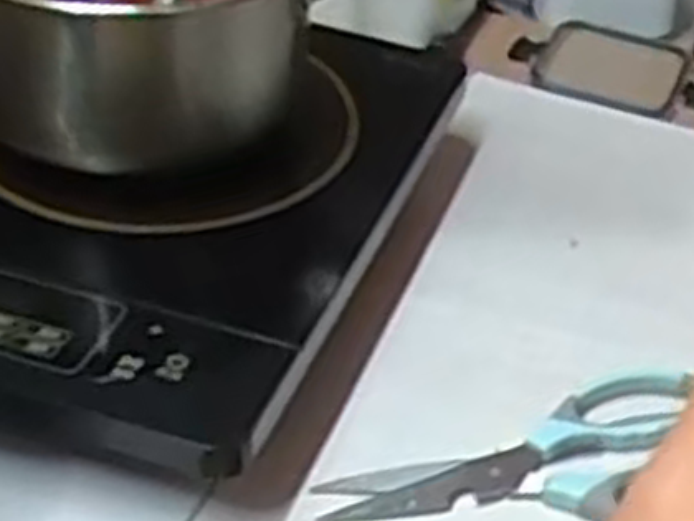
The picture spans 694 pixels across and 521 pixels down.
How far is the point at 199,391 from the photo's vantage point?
0.55m

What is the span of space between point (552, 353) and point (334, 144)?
0.540 ft

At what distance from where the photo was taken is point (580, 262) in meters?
0.72

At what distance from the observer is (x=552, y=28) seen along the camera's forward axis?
94.1 centimetres

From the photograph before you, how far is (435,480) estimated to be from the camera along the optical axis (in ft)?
1.89

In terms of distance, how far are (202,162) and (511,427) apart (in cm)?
20.9

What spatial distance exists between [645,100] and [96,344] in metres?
0.46

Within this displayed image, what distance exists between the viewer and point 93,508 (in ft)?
1.87

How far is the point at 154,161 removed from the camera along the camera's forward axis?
0.65 m

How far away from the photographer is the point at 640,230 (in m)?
0.76

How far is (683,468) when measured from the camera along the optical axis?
1.047ft

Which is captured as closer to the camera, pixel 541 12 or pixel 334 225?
pixel 334 225

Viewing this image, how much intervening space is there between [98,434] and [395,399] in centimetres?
14.8

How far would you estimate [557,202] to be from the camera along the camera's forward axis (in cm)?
76.7

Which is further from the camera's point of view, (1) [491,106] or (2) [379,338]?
(1) [491,106]

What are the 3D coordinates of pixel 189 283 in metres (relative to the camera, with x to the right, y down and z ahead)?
(-0.086, 0.013, 0.707)

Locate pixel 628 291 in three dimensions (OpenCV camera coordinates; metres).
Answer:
(0.162, 0.018, 0.709)

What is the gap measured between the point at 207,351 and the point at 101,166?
13.3 centimetres

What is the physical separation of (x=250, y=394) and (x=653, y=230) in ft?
1.08

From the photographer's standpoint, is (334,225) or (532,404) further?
(334,225)

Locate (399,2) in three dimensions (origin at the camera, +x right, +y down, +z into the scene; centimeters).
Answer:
(3.8, -18.7, 91.0)

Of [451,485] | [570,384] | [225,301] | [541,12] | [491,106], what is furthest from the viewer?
[541,12]

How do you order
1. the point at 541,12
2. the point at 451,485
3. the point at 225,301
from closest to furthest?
the point at 451,485, the point at 225,301, the point at 541,12
